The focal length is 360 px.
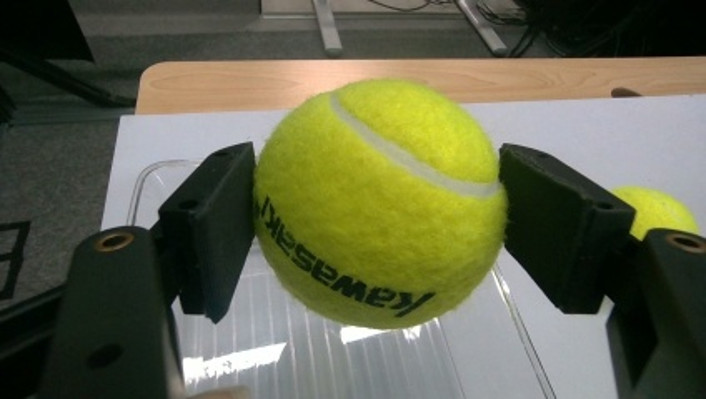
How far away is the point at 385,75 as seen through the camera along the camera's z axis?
400mm

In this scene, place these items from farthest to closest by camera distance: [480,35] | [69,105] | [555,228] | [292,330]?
[480,35] > [69,105] > [292,330] > [555,228]

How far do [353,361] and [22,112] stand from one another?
1.40 metres

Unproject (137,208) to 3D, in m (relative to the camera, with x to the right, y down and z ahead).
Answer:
(-0.095, 0.004, 0.159)

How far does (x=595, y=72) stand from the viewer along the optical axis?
1.539ft

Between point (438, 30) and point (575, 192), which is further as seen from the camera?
point (438, 30)

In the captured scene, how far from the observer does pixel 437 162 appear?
0.280 ft

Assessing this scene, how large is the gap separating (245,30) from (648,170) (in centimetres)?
157.9

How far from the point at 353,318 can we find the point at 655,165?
1.278ft

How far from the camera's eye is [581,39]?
1570 mm

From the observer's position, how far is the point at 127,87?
124.1 centimetres

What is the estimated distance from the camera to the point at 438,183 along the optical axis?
83mm

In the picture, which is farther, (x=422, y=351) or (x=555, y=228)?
(x=422, y=351)

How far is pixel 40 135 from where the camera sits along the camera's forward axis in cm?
106.3

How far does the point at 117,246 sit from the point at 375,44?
173.9 cm

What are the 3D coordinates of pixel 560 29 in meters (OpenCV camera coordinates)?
(0.981, -0.809, 1.696)

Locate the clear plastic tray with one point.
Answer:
[157,178]

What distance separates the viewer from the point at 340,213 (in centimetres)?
8.3
